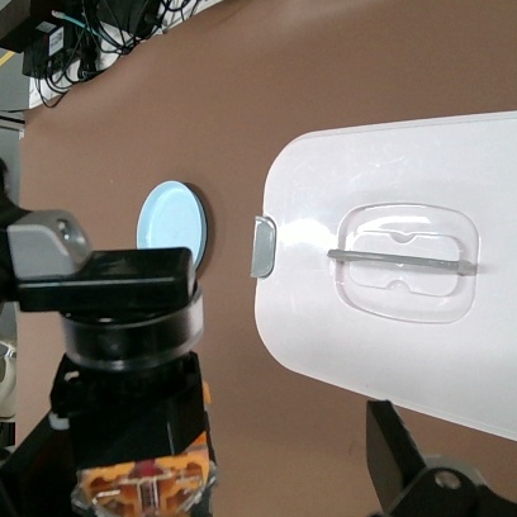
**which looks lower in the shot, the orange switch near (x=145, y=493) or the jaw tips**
the orange switch near (x=145, y=493)

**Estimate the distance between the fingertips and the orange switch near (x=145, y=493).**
roughly 1.4 in

